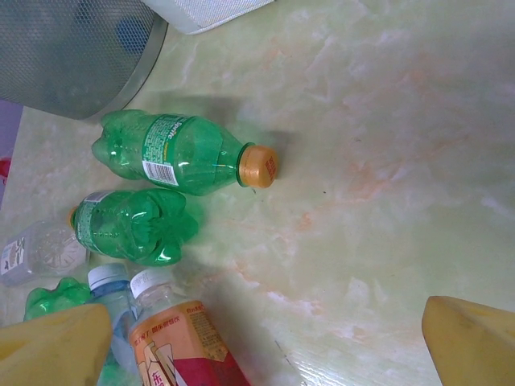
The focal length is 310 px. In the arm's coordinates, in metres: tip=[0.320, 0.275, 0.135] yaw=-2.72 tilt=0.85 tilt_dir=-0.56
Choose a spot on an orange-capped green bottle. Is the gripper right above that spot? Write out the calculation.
Orange-capped green bottle: at (187, 154)
Spot straight below the gripper: (372, 289)
Error right in the picture ≈ -0.102 m
Error up in the picture ≈ 0.094 m
Picture right, in the arm's axes = (cos(yaw), sin(yaw)) = (cos(-2.72), sin(-2.72)) = (-0.912, -0.409)
Picture up, in the arm's axes = (-sin(yaw), cos(yaw)) = (0.409, -0.912)
Move = error right × picture right + error up × picture up = -0.102 × (-0.912, -0.409) + 0.094 × (0.409, -0.912) = (0.131, -0.044) m
New position = tip + move = (0.320, 0.275) + (0.131, -0.044) = (0.451, 0.231) m
Distance to move = √(0.131² + (-0.044)²) = 0.138 m
Lined up (within 0.02 m)? 0.138 ≥ 0.02, so no
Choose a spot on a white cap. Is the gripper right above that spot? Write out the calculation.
White cap: at (149, 277)
Spot straight below the gripper: (372, 289)
Error right in the picture ≈ -0.154 m
Error up in the picture ≈ 0.010 m
Picture right, in the arm's axes = (cos(yaw), sin(yaw)) = (cos(-2.72), sin(-2.72)) = (-0.912, -0.409)
Picture up, in the arm's axes = (-sin(yaw), cos(yaw)) = (0.409, -0.912)
Move = error right × picture right + error up × picture up = -0.154 × (-0.912, -0.409) + 0.010 × (0.409, -0.912) = (0.145, 0.054) m
New position = tip + move = (0.320, 0.275) + (0.145, 0.054) = (0.465, 0.329) m
Distance to move = √(0.145² + 0.054²) = 0.155 m
Lined up (within 0.02 m)? 0.155 ≥ 0.02, so no
